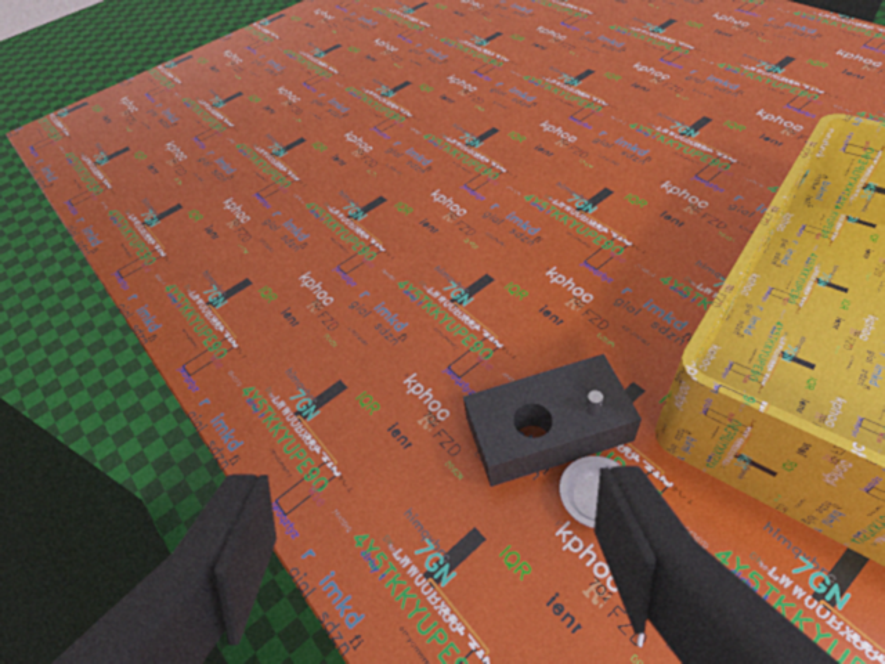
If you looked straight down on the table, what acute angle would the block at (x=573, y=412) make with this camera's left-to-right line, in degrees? 16°.
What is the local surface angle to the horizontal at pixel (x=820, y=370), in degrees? 0°.
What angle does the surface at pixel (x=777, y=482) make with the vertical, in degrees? 0°.
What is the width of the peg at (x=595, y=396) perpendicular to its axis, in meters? 0.010 m.
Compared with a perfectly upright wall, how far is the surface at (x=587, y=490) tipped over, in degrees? 90°.
